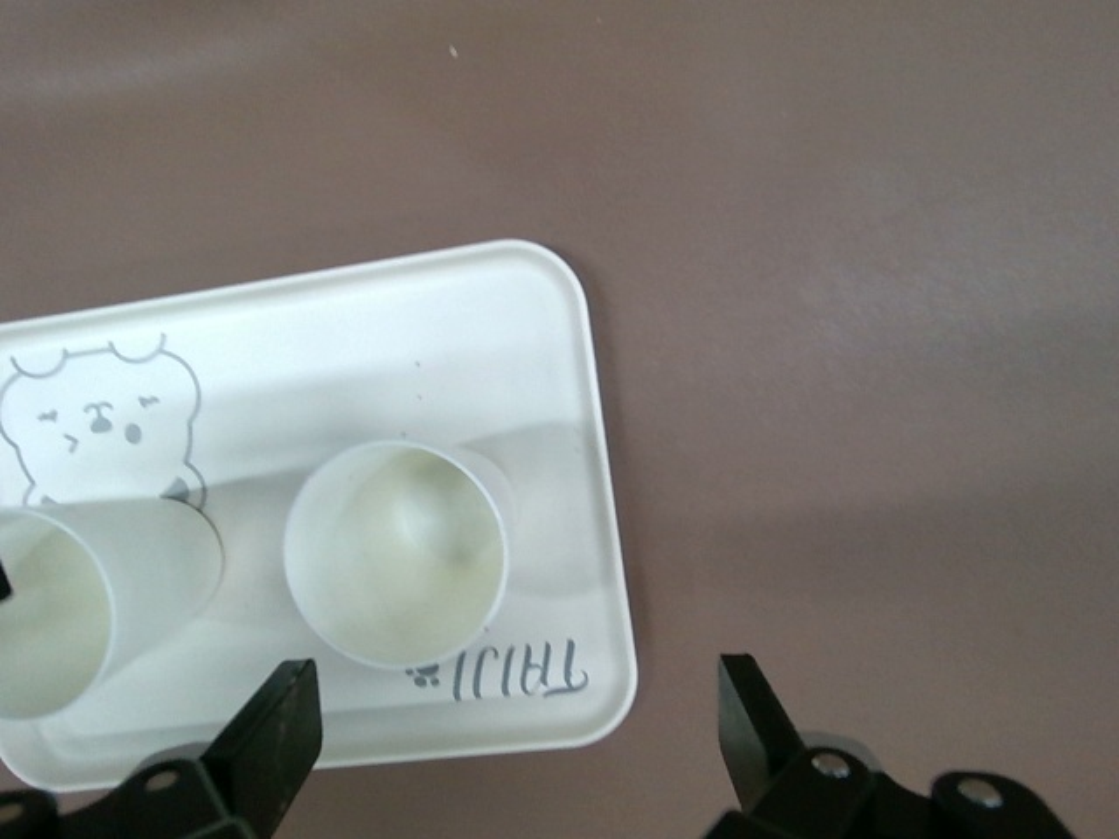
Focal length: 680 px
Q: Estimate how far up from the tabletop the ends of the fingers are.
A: The tool tip's height over the tabletop is 5.5 inches.
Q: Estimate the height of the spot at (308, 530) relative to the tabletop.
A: Measured up from the tabletop, the spot at (308, 530) is at 3.0 inches.
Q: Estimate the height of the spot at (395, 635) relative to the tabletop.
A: Relative to the tabletop, the height of the spot at (395, 635) is 2.7 inches.
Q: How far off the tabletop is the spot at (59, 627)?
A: The spot at (59, 627) is 2.4 inches above the tabletop.
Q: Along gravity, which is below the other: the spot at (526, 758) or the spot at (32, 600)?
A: The one that's lower is the spot at (526, 758).
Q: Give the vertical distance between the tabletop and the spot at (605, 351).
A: The spot at (605, 351) is 0.0 inches above the tabletop.
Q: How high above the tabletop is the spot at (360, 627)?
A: Measured up from the tabletop, the spot at (360, 627) is at 2.8 inches.
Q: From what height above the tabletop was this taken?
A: The lens's height over the tabletop is 11.7 inches.
